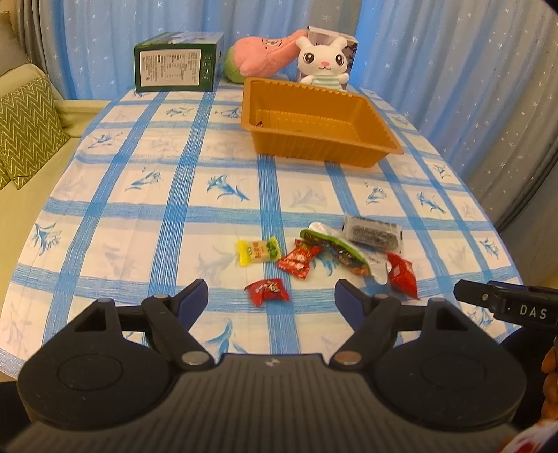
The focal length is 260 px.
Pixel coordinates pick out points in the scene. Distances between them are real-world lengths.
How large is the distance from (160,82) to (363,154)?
496mm

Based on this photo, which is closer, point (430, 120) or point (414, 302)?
point (414, 302)

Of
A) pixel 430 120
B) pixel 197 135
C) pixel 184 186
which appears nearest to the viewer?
pixel 184 186

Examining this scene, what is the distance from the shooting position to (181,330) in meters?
0.072

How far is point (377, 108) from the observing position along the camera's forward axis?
0.683 metres

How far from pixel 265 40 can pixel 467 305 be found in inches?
29.48

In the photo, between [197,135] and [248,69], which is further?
[248,69]

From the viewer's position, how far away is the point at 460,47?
576 mm

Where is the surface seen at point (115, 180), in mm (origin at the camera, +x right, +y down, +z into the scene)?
(-228, -59, 328)

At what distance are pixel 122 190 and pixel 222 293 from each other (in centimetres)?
20.9

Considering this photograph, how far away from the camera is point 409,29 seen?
2.025ft

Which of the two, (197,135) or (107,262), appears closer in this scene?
(107,262)

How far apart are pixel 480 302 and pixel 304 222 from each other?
0.755ft

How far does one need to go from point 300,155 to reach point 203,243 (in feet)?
0.740

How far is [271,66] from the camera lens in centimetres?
60.4

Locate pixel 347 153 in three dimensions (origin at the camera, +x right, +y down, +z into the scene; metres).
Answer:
(0.126, -0.111, 0.411)

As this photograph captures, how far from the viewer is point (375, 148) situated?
38.1 cm

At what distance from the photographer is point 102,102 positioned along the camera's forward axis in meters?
0.853

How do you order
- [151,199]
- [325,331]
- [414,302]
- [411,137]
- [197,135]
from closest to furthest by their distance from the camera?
[325,331] < [414,302] < [151,199] < [197,135] < [411,137]

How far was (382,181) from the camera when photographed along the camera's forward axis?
42.6cm

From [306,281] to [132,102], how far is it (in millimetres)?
540

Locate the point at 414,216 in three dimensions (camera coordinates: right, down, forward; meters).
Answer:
(0.232, -0.007, 0.379)

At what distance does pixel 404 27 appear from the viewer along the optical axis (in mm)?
623
